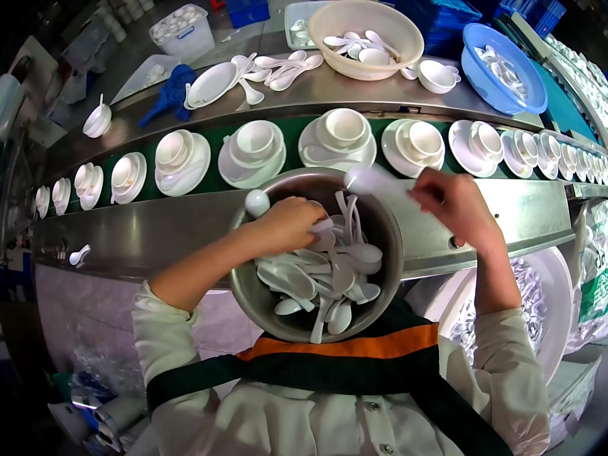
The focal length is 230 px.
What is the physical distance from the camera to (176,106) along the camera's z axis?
49.3 centimetres

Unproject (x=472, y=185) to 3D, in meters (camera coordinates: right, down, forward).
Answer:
(0.182, -0.044, 0.203)

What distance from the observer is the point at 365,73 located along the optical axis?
429 mm

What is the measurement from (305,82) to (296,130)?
0.440ft

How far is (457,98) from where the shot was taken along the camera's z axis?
1.505 feet

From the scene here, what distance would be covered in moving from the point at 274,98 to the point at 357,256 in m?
0.40

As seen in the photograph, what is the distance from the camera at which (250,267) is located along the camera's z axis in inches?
14.86

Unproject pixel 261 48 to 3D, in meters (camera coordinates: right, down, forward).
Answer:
(-0.414, -1.592, 1.618)

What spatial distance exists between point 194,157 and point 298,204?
1.110ft

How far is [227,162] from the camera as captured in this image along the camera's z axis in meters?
0.48

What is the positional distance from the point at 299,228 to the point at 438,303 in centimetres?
67.0

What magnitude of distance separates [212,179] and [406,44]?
581 millimetres

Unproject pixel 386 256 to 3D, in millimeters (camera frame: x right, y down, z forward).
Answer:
(121, 42, 327)

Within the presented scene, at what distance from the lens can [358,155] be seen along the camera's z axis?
465 millimetres

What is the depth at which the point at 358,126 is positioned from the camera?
0.44m

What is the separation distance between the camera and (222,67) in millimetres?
467

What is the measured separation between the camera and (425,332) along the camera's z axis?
0.24 m

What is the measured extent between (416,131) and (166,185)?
576 mm
